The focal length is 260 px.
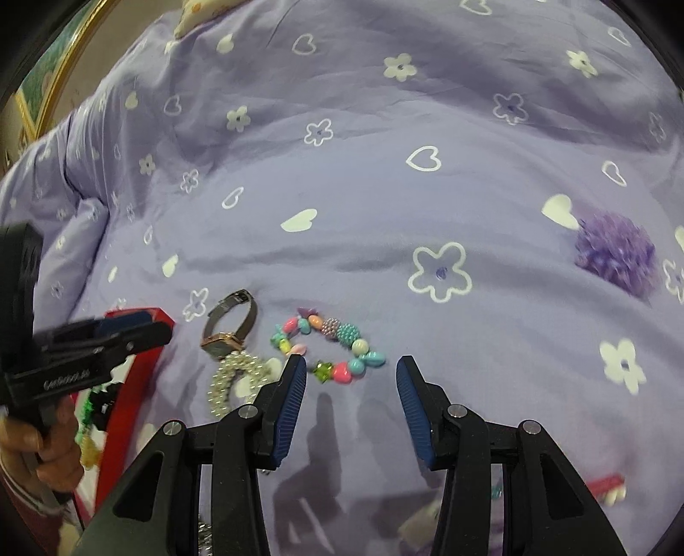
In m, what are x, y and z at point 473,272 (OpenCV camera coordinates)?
(0.082, -0.014, 0.156)

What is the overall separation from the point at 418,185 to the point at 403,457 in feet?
0.709

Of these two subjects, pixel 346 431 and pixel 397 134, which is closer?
pixel 346 431

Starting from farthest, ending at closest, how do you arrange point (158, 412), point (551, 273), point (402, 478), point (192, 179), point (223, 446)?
point (192, 179)
point (158, 412)
point (551, 273)
point (402, 478)
point (223, 446)

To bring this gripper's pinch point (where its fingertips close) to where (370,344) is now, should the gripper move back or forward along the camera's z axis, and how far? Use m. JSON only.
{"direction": "forward", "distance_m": 0.028}

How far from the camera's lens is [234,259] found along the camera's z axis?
0.839 ft

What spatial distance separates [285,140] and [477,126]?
248 millimetres

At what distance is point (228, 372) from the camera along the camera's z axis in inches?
6.86

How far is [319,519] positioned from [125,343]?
0.518 ft

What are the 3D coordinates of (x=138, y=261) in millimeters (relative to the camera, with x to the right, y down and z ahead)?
(-387, -60, 372)

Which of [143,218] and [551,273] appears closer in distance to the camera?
[551,273]

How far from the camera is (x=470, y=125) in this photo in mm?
228

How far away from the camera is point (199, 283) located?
0.270m

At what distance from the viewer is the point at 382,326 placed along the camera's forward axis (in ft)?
0.531

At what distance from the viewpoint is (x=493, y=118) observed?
8.64 inches

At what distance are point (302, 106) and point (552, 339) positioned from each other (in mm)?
381

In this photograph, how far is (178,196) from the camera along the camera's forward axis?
1.214ft

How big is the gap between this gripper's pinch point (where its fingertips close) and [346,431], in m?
0.040

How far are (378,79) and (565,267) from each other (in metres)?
0.301

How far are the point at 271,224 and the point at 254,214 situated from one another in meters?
0.039

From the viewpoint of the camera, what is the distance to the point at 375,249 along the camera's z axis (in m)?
0.192

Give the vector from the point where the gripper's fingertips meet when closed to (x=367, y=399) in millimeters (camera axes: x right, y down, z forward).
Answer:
(10, 23, 10)

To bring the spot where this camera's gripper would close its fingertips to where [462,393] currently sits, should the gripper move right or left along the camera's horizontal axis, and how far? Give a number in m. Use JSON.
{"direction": "right", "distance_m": 0.060}

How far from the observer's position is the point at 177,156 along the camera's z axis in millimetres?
350

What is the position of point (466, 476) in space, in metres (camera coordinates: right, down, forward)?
(0.029, 0.045, 0.049)

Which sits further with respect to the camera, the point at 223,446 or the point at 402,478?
the point at 402,478

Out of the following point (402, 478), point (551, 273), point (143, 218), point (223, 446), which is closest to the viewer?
point (223, 446)
